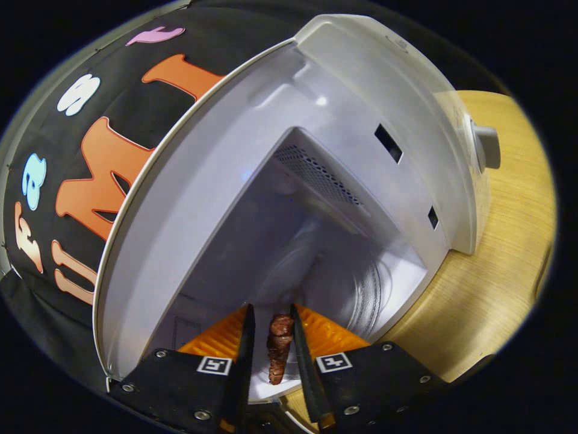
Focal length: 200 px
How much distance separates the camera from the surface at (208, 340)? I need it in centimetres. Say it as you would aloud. seven centimetres
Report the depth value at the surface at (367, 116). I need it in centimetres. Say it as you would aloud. seven centimetres
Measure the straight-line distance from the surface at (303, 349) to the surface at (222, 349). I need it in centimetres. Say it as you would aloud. four centimetres
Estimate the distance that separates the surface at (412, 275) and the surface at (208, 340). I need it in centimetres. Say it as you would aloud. eighteen centimetres
